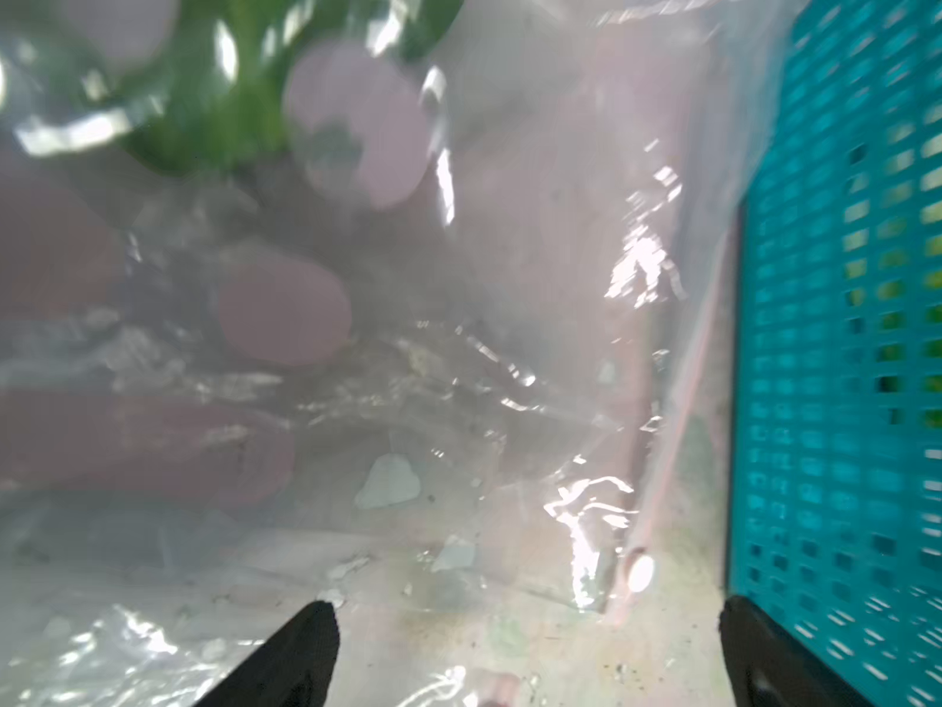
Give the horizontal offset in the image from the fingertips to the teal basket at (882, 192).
Right by 122 mm.
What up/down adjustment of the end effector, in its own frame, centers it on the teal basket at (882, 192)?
Up by 80 mm.
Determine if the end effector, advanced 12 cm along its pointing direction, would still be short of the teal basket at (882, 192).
No.
